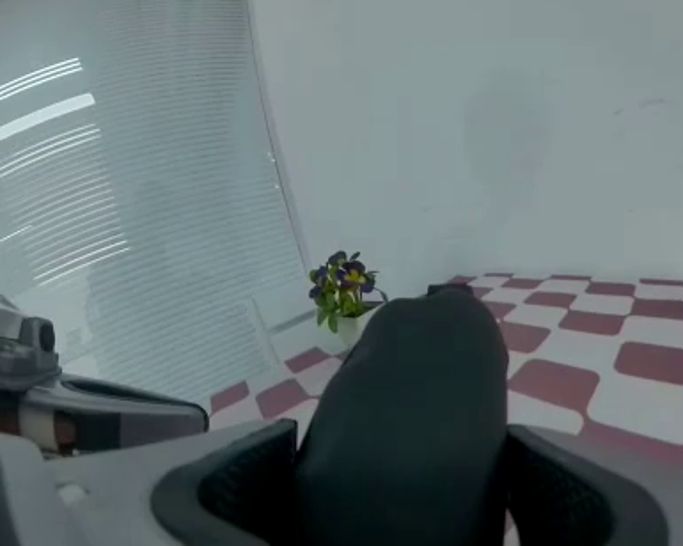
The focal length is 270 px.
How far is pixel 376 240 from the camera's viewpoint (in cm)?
96.3

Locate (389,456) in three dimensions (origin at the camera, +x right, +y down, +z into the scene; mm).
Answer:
(14, 63, 79)

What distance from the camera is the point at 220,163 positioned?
79.3 centimetres

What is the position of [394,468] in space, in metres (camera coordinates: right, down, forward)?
(0.015, 0.066, 0.076)

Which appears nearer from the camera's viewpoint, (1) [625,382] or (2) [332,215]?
(1) [625,382]

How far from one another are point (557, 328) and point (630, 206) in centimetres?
29.0

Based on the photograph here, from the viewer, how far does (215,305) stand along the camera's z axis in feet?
2.589

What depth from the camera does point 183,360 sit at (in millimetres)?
740

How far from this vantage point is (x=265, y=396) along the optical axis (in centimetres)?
36.3

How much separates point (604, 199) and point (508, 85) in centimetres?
30.4

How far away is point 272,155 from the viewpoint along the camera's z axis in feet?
2.828

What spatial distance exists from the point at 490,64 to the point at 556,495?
69.9 centimetres

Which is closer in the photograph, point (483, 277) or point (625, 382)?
point (625, 382)

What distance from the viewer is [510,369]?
0.786 feet

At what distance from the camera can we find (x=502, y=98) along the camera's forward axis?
1.469 ft

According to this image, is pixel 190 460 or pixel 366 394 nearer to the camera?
pixel 190 460

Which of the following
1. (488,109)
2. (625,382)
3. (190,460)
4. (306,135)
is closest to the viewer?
(190,460)

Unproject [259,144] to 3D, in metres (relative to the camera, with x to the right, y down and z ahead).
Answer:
(-0.273, -0.414, 0.843)

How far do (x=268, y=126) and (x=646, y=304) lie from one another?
1.054 m

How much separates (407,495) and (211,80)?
3.539 ft

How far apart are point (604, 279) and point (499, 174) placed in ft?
1.029

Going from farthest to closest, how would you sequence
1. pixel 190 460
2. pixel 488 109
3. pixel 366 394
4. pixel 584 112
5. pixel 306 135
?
pixel 306 135, pixel 488 109, pixel 584 112, pixel 366 394, pixel 190 460

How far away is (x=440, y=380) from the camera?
0.307ft
